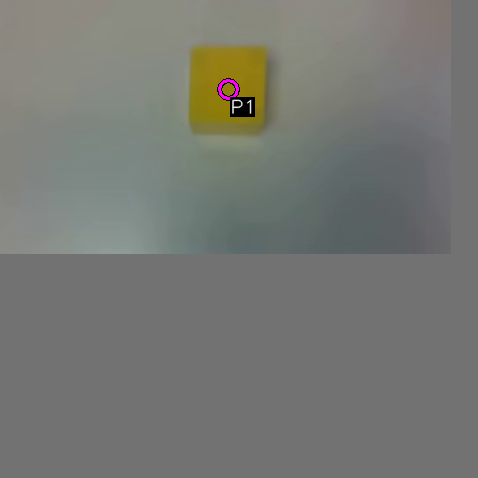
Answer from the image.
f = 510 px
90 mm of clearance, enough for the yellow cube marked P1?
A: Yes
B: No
A: Yes
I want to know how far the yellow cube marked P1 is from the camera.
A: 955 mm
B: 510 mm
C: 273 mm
C: 273 mm
